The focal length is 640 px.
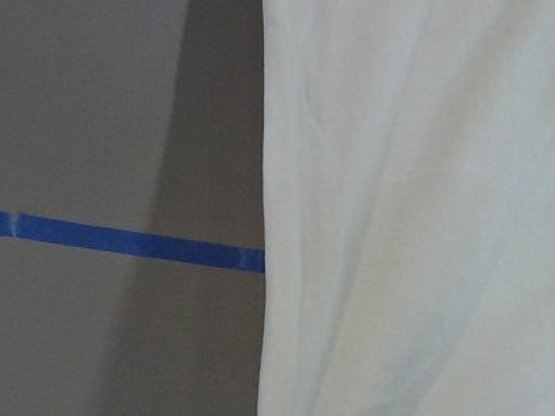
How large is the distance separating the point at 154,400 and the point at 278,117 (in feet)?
0.446

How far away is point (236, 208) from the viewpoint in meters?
0.276

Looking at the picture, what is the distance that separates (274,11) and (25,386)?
184 millimetres

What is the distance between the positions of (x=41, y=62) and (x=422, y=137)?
158 millimetres

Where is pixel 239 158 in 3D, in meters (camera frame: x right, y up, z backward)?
(-0.016, 0.021, -0.275)

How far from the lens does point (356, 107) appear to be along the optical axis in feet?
0.817

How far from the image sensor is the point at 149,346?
0.895 ft

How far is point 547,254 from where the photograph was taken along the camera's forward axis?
0.954 ft

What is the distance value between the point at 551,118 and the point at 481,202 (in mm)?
52

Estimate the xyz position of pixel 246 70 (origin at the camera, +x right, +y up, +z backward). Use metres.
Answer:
(-0.013, 0.058, -0.275)

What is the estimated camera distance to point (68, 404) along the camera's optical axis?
0.876 ft

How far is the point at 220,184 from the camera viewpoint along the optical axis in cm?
27.4

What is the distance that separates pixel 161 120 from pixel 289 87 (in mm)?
62

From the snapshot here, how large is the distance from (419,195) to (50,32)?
16.4 centimetres

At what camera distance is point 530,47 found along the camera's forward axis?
278 mm

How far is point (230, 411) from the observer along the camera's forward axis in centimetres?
28.2

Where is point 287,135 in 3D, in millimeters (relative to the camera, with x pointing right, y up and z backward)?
(4, 26, -235)

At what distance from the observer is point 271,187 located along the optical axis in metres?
0.226
